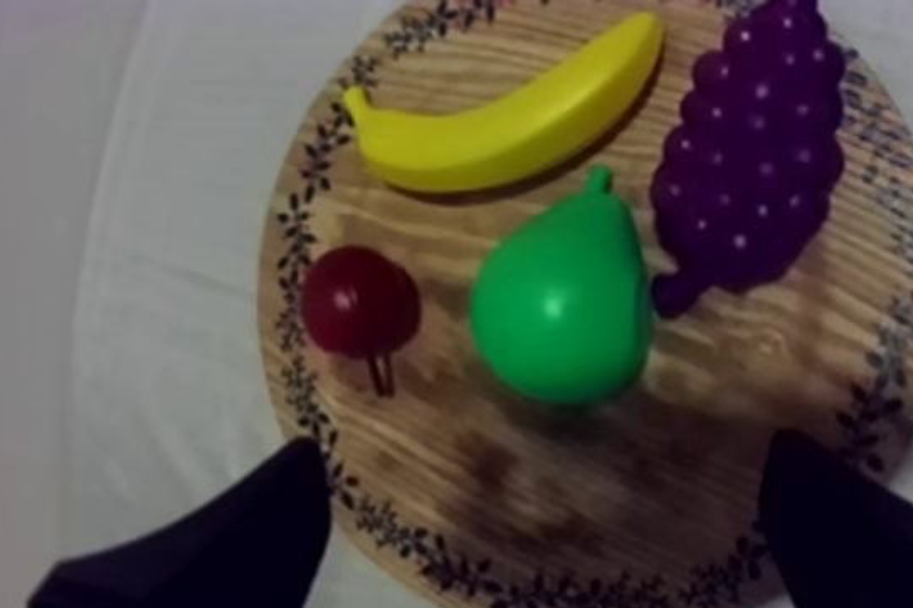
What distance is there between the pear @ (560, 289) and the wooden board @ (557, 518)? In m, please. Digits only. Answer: 0.116
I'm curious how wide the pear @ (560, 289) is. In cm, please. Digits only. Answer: 6.9
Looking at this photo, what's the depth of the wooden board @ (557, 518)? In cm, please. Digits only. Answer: 28.3
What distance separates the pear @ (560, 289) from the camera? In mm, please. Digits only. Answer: 222
